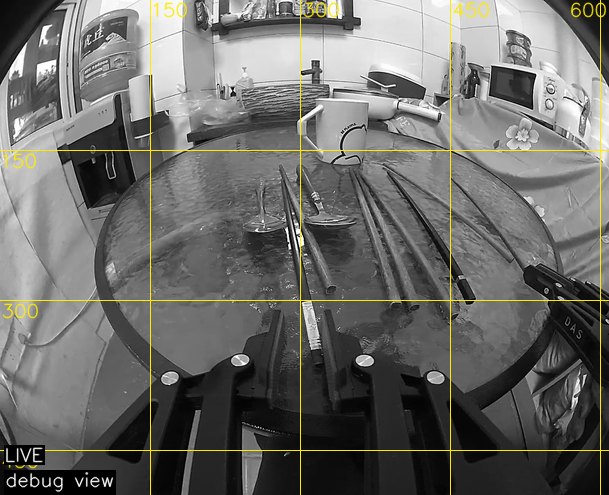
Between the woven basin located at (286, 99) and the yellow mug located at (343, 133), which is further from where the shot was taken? the woven basin
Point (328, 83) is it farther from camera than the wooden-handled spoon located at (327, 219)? yes
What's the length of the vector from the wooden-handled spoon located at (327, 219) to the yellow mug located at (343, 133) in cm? approx. 19.0 centimeters
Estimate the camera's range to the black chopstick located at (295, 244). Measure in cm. approx. 19.2 centimeters
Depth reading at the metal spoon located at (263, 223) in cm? approx. 21.4 centimeters
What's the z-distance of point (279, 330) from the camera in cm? approx. 10.3 centimeters
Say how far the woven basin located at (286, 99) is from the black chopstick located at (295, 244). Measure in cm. approx. 80.1 centimeters
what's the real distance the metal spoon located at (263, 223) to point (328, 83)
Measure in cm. approx. 124.1 centimeters
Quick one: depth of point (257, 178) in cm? approx. 31.3 centimeters
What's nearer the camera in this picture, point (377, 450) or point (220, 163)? point (377, 450)
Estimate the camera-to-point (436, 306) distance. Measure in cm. approx. 14.0 centimeters
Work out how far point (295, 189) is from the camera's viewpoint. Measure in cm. approx. 27.7 centimeters
